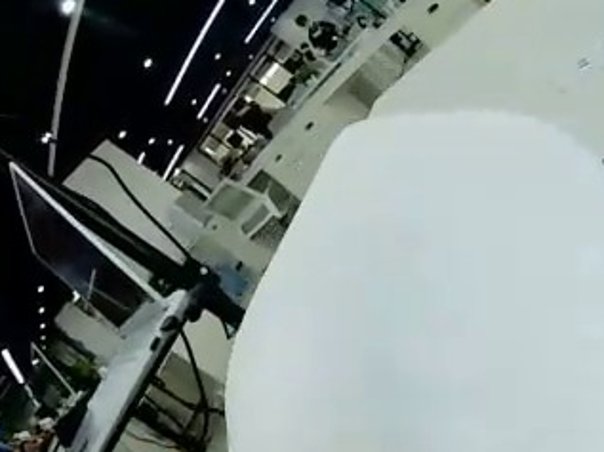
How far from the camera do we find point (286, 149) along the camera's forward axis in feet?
9.038

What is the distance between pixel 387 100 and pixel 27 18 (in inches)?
114.91

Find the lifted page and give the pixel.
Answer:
(460,367)

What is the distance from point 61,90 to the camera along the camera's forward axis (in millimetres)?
3103

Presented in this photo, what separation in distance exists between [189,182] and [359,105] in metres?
2.923

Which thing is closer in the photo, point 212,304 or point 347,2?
point 212,304

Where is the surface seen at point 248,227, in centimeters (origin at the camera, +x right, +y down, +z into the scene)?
(-44.1, 1.4, 335.4)

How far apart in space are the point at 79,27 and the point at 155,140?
2.546 meters

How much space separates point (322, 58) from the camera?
16.651 ft

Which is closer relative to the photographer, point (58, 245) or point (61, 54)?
point (58, 245)

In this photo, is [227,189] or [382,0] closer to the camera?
[227,189]

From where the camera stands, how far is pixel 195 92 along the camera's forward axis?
5348 millimetres

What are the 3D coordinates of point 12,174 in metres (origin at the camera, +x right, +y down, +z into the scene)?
(-0.318, -0.077, 0.370)

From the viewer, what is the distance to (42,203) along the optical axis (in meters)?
0.382

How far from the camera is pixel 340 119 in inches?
101.72

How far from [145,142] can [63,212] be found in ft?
17.047

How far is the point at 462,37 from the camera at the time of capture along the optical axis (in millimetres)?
743

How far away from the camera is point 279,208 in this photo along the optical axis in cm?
317.4
